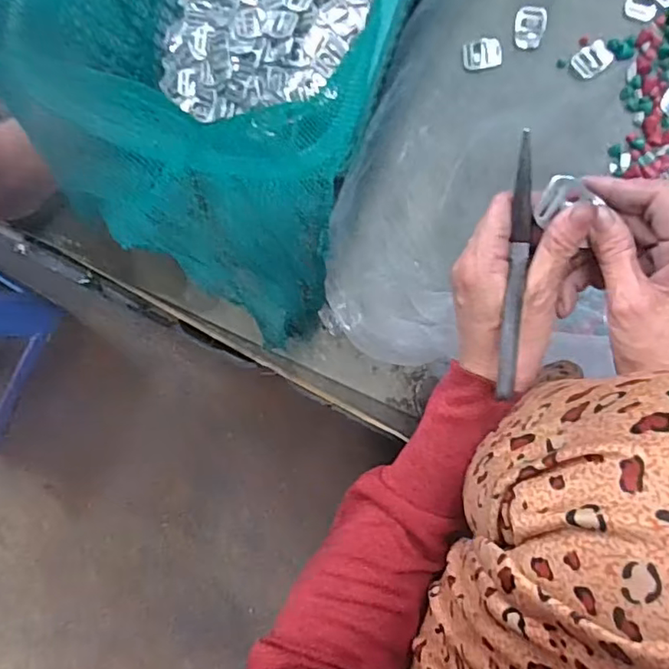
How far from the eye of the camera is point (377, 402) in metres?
0.602

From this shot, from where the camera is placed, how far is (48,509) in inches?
35.30

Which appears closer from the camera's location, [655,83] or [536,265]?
[536,265]

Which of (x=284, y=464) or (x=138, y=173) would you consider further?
(x=284, y=464)

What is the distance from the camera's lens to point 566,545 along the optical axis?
166 mm

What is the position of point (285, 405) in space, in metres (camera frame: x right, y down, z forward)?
(-0.062, 0.100, 0.786)

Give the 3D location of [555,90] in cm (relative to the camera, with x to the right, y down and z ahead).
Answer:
(22.6, -24.6, 56.9)

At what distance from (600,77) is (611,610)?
0.561 meters

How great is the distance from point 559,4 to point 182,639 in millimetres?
927

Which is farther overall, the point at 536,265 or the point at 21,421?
the point at 21,421

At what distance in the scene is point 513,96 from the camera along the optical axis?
1.889 ft

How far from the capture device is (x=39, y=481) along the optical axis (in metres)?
0.903

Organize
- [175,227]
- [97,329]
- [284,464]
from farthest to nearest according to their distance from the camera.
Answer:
1. [97,329]
2. [284,464]
3. [175,227]

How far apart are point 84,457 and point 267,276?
1.810 ft

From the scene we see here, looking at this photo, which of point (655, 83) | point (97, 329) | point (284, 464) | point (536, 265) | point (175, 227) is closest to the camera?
point (536, 265)

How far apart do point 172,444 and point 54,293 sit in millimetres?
286

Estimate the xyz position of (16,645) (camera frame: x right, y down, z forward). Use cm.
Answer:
(-47.7, 47.7, 90.7)

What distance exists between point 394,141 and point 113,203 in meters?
0.275

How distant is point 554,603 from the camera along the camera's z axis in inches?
6.44

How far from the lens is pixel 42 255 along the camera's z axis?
2.474 feet

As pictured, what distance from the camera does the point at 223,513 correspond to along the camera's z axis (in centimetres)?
81.0

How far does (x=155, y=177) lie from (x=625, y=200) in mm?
363

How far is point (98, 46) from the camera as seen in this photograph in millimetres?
621
